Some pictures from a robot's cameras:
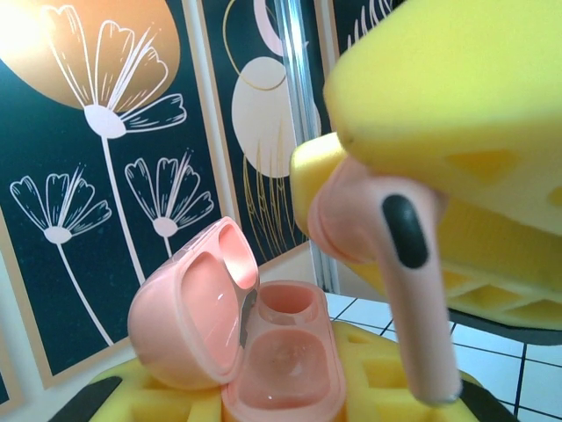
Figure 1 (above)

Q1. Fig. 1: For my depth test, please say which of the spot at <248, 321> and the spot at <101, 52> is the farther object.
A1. the spot at <101, 52>

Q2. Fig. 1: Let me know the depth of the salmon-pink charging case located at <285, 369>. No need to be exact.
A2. 0.06 m

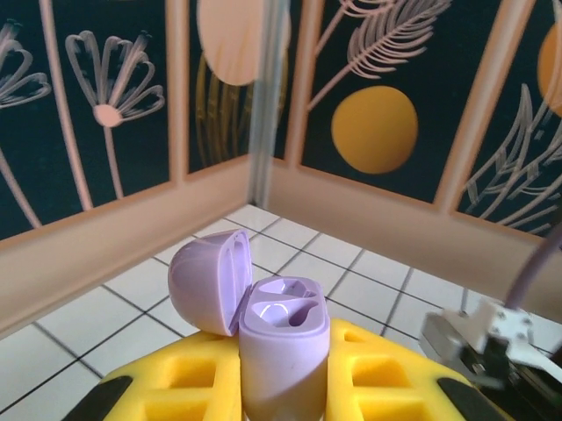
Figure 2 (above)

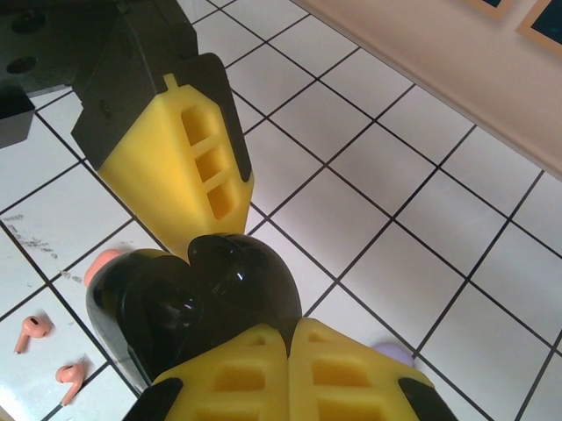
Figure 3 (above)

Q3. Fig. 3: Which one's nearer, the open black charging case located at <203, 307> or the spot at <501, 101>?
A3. the open black charging case located at <203, 307>

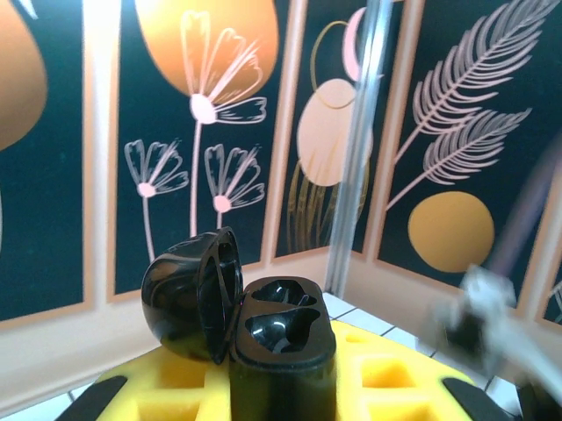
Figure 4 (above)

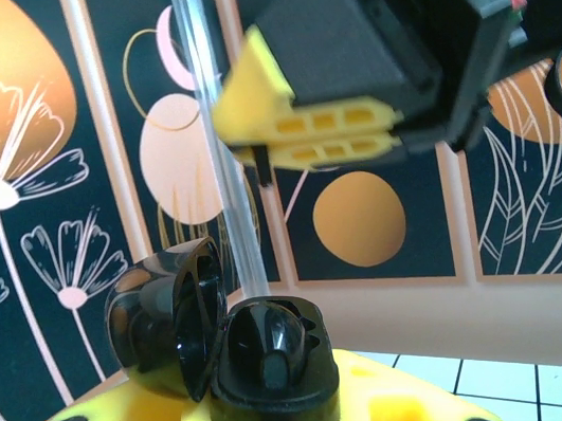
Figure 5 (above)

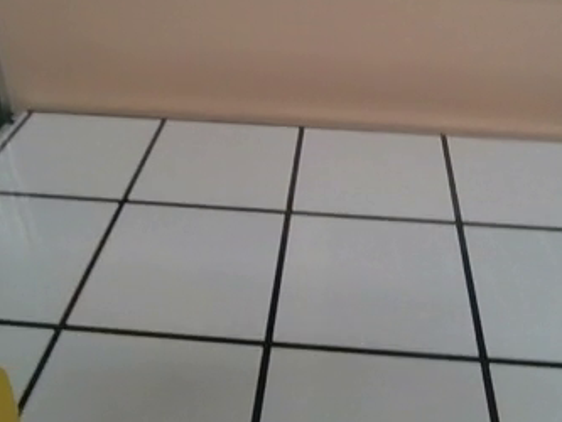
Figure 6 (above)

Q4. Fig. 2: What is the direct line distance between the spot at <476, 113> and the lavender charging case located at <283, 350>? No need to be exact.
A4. 0.68 m

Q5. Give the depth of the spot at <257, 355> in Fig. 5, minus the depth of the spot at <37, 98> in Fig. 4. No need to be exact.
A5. -0.35 m

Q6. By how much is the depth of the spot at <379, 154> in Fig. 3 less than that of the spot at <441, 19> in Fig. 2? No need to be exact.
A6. 0.16 m

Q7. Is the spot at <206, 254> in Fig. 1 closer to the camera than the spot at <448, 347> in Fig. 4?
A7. yes

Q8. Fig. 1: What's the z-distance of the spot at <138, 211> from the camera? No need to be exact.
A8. 0.50 m

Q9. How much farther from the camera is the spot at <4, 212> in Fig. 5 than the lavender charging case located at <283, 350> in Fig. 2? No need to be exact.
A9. 0.44 m

